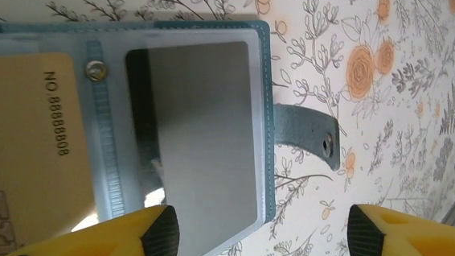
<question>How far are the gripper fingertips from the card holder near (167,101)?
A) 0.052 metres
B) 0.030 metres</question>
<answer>A</answer>
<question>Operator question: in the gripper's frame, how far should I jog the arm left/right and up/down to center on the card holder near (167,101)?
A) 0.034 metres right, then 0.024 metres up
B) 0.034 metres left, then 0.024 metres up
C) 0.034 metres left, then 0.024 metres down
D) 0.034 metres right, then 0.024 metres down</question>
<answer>B</answer>
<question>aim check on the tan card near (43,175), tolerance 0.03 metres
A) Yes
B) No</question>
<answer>B</answer>
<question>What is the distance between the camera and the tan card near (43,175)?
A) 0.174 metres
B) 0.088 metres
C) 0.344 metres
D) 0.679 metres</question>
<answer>B</answer>
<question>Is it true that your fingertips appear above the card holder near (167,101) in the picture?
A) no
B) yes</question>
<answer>A</answer>
